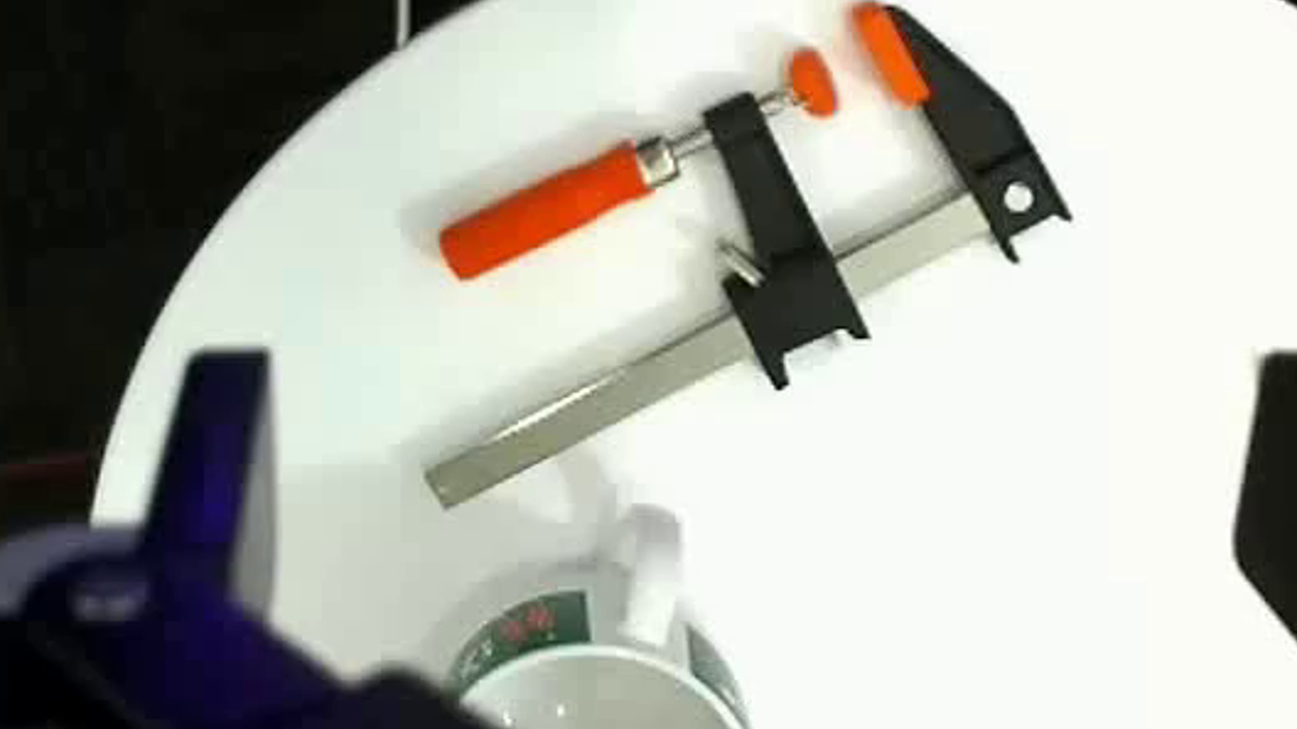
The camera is 64.0 cm above the table.
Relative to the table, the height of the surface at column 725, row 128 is 1.7 cm.
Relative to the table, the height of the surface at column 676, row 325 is 0.0 cm.
